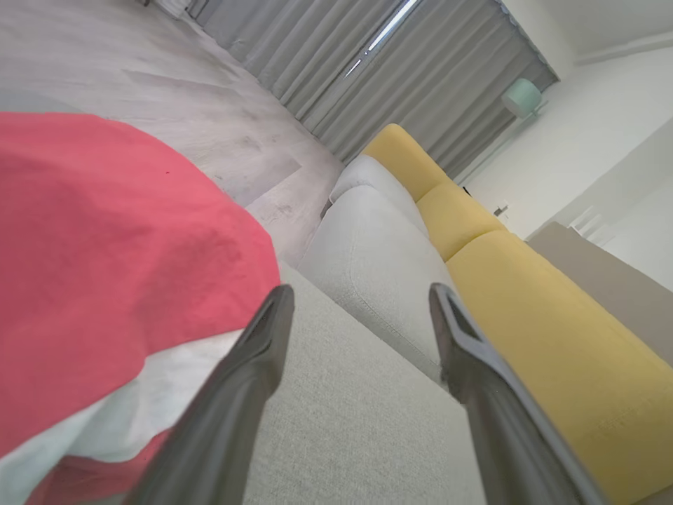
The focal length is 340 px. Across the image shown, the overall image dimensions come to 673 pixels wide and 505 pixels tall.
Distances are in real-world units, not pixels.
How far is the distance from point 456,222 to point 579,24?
2.428 meters

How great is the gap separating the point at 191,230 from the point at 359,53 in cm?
366.2

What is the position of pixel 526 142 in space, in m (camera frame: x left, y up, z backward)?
(-1.579, 0.917, -2.777)

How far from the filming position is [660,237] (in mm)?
1490

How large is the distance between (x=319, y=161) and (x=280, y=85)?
1.144m

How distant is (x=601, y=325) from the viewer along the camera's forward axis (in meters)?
0.838

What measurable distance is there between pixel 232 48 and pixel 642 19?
3.334 meters

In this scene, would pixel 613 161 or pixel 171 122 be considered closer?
pixel 171 122

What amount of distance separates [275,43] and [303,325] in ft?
12.022

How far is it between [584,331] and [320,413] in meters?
0.889

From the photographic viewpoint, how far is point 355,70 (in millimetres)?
3340

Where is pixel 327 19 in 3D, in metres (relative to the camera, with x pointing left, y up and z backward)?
(0.079, 2.153, -3.221)

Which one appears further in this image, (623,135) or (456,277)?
(623,135)

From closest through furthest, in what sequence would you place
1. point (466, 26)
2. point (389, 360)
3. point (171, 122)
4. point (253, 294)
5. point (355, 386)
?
point (253, 294), point (355, 386), point (389, 360), point (171, 122), point (466, 26)

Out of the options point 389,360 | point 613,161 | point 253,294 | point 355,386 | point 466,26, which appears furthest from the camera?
point 466,26

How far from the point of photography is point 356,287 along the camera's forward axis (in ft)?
2.161

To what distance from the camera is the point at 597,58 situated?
8.983ft

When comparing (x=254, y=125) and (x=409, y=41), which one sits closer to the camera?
(x=254, y=125)

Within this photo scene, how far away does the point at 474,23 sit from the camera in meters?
3.107

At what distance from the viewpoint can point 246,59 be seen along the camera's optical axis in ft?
11.145

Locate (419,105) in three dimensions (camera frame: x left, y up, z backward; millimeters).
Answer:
(-821, 1451, -3391)

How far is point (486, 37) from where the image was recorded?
3.138m

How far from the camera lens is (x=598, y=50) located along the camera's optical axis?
9.168ft
